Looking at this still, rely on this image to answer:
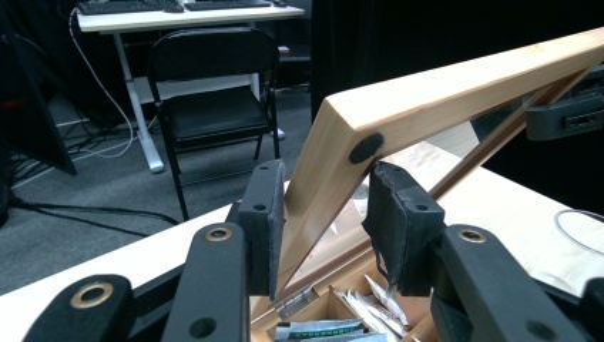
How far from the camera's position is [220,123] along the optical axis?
117.9 centimetres

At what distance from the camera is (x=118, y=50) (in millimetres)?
1503

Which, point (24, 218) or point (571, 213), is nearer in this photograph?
point (571, 213)

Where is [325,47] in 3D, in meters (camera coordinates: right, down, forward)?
(0.106, -0.548, 1.373)

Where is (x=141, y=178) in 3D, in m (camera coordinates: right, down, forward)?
(-0.808, 0.040, 1.556)

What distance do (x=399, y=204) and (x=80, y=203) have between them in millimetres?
1688

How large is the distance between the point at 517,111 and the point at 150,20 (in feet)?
4.714

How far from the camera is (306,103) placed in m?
2.405

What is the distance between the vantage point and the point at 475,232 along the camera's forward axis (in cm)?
7.1

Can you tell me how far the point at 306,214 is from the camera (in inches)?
4.16

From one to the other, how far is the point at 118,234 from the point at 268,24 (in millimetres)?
1617

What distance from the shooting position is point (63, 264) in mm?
1122

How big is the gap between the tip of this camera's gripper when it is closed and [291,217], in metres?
0.017

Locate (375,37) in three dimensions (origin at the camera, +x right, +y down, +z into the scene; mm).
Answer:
(333, -604, 1396)

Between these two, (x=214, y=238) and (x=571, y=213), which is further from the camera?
(x=571, y=213)

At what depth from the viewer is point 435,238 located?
0.246ft

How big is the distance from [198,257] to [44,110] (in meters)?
1.524

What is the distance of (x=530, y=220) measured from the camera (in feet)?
1.517

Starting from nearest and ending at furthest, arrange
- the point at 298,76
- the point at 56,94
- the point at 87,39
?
1. the point at 87,39
2. the point at 56,94
3. the point at 298,76

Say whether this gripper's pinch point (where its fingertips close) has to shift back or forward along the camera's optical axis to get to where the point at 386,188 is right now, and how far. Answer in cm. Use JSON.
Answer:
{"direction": "back", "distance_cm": 2.9}

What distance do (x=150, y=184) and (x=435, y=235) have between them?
1.647m

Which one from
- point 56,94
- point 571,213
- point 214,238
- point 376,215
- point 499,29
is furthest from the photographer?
point 56,94

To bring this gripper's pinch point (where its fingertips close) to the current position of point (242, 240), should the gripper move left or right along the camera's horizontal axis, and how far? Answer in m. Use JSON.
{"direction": "left", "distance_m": 0.023}

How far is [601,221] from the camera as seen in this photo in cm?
34.1

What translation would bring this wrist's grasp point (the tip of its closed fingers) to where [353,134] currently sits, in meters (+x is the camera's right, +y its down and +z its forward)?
(0.003, -0.017, -0.036)

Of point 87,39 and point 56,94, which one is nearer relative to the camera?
point 87,39

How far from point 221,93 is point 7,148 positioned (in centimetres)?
118.9
